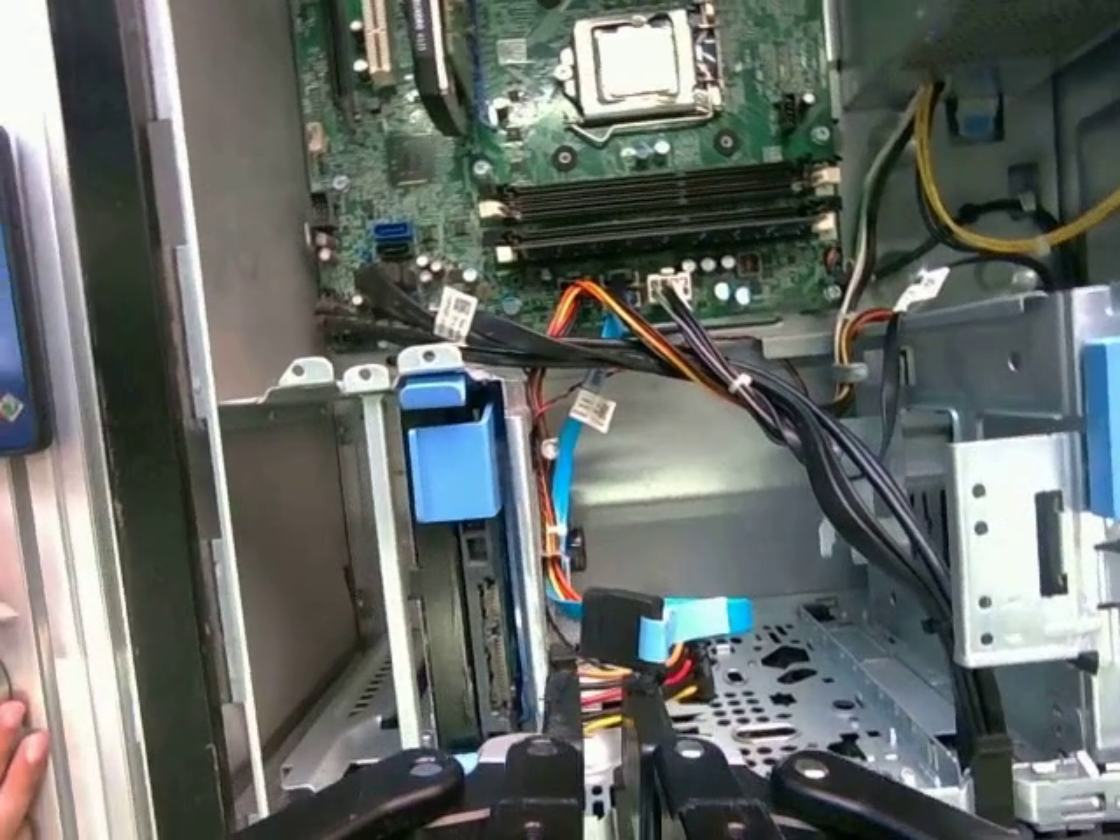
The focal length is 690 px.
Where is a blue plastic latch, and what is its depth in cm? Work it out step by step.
Position in the image: (1103, 354)
Endpoints: (1100, 340), (1100, 515)
Apparent span = 515 - 340 = 175 px
Real span: about 4.5 cm
Distance from the camera = focal length * real span / apparent span = 690 * 4.5 / 175 = 17.7 cm
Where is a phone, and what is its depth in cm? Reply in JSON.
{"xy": [25, 412], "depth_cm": 33.9}
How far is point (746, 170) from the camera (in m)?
0.312
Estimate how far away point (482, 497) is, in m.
0.188
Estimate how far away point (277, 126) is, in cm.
29.6
